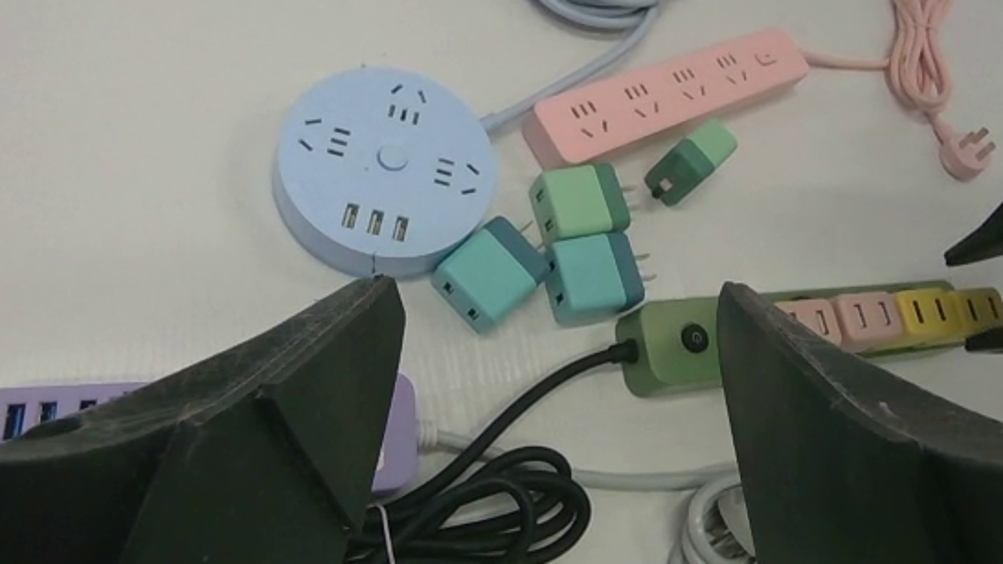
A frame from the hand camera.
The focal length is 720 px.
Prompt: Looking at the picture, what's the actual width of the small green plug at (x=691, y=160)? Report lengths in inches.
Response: 1.0 in

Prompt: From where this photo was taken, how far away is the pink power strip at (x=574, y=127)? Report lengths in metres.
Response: 0.413 m

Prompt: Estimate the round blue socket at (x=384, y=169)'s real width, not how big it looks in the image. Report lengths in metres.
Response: 0.110 m

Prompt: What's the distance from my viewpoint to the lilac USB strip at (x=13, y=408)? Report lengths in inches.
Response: 10.0 in

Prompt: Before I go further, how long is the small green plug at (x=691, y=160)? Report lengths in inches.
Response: 2.4 in

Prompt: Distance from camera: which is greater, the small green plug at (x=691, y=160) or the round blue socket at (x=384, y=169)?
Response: the small green plug

